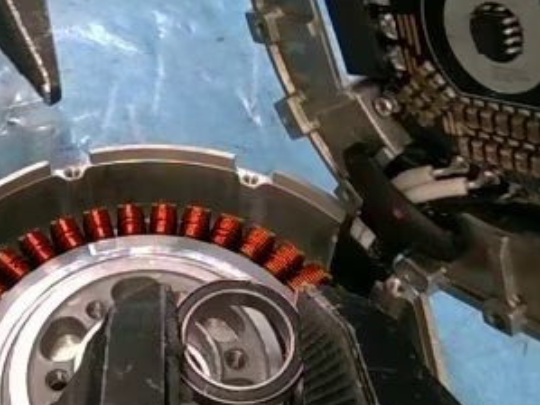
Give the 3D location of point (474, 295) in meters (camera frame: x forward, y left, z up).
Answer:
(0.112, -0.030, -0.014)

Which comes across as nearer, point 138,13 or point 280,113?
point 280,113

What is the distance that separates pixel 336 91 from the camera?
0.381 ft

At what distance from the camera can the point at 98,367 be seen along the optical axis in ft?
0.25

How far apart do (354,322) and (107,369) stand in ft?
0.10

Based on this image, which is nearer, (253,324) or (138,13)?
(253,324)

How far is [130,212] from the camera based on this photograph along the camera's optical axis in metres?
0.13

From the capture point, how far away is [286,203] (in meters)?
0.14

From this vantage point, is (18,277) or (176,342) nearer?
(176,342)

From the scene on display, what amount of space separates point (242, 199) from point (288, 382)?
4.6 centimetres

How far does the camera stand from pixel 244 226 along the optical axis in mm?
138

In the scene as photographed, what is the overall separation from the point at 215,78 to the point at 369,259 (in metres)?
0.10

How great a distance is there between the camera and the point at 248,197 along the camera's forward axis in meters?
0.14

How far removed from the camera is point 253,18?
0.396ft

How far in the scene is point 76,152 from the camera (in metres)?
0.18

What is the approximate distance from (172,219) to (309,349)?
5.0 centimetres

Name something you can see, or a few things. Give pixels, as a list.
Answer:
- small thin ring [242,290]

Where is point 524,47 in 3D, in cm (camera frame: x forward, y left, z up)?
(8.9, -2.9, 1.8)
